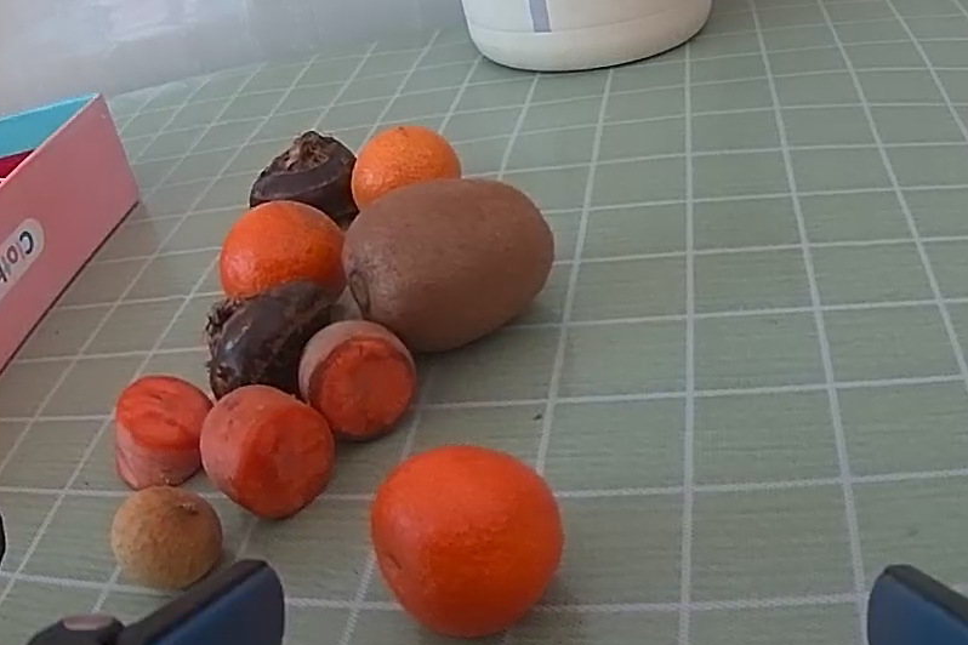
I'm wondering whether the kiwi seen at column 442, row 260 is less wide than 40mm.
a: Yes b: No
=> b: No
Please give distance of the small tan longan seen at column 165, row 538 from the box label seen at column 17, row 253.
a: 132mm b: 65mm c: 188mm d: 92mm
=> c: 188mm
